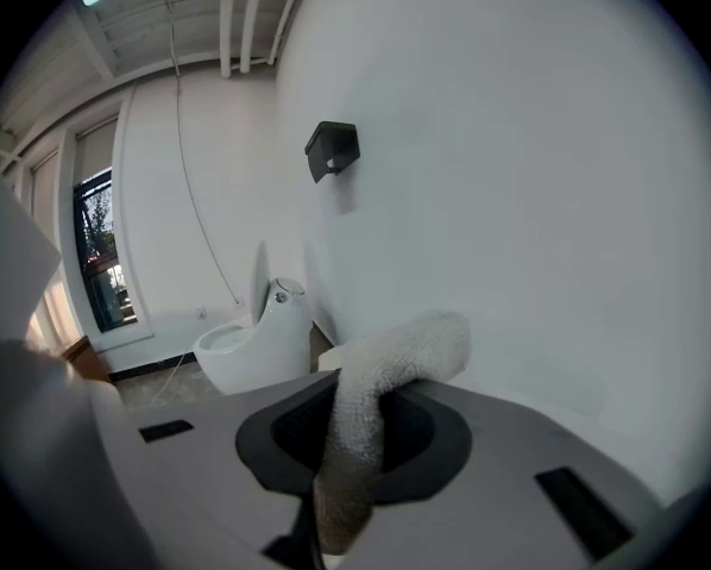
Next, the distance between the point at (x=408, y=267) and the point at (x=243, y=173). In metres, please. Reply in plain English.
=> distance from the point at (x=408, y=267) to the point at (x=243, y=173) is roughly 1.709m
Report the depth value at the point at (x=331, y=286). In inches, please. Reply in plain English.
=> Relative to the camera, the point at (x=331, y=286) sits at a depth of 39.3in.
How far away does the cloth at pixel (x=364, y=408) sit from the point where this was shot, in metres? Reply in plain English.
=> The cloth at pixel (x=364, y=408) appears at a camera distance of 0.076m.
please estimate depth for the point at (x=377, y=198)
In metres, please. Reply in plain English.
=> From the lens, the point at (x=377, y=198) is about 0.492m away.
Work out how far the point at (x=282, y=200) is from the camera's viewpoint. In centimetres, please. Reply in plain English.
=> The point at (x=282, y=200) lies at roughly 148.2cm from the camera.
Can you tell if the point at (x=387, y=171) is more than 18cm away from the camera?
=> yes
